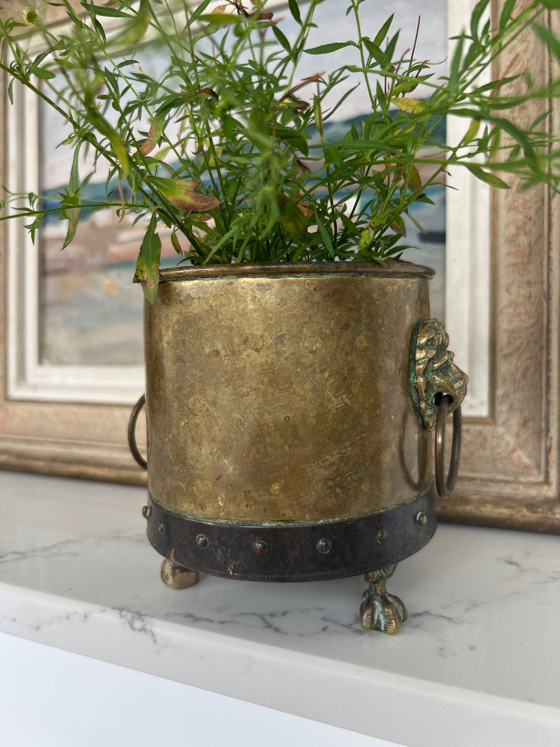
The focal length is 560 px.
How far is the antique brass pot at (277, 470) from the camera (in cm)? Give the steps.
Endpoints: (390, 261), (390, 633)
Physical size ≈ 28.4 cm
Apparent size = 633 − 261 = 372 px
Depth = focal length × physical size / apparent size = 560 × 28.4 / 372 = 42.8 cm
